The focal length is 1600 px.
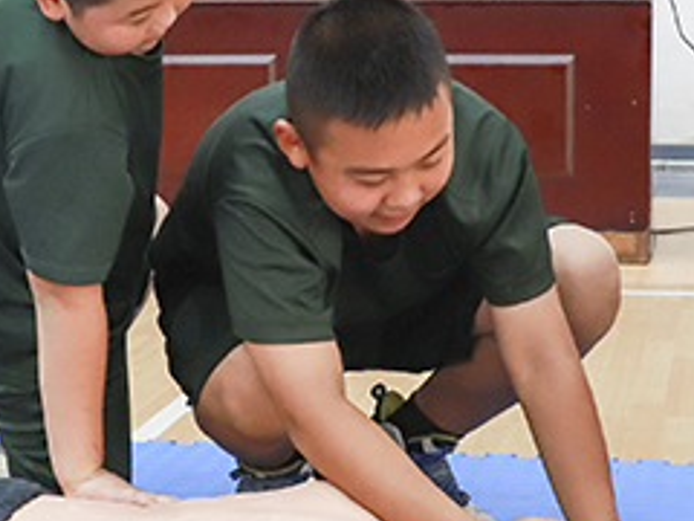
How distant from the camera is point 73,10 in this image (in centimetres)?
159

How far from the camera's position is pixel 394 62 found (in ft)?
4.70

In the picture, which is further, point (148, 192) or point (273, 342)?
point (148, 192)

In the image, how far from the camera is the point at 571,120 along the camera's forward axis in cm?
383

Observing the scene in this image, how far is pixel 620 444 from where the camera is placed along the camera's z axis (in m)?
2.32

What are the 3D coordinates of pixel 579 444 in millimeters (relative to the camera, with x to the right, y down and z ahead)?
(232, 183, 1583)

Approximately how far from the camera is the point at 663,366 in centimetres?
280

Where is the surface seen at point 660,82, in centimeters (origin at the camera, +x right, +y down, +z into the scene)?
(107, -61, 543)

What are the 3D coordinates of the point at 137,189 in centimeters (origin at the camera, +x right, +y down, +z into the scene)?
(-23, -8, 175)

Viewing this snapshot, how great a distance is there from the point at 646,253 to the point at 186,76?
4.00 feet

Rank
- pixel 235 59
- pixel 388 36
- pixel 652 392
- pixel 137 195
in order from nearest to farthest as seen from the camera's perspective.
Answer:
pixel 388 36 < pixel 137 195 < pixel 652 392 < pixel 235 59

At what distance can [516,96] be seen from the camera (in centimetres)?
385

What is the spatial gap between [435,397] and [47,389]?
52cm

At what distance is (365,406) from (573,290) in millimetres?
773

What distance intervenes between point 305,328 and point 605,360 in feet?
4.68

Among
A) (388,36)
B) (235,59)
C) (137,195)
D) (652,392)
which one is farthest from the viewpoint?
(235,59)

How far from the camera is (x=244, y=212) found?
1.58 metres

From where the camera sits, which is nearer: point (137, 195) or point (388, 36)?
point (388, 36)

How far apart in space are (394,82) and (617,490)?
83cm

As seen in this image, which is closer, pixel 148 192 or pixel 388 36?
pixel 388 36

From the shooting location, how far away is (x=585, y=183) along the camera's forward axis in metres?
3.84

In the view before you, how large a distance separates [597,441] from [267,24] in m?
2.51

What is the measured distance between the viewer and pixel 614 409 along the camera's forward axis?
2520 millimetres
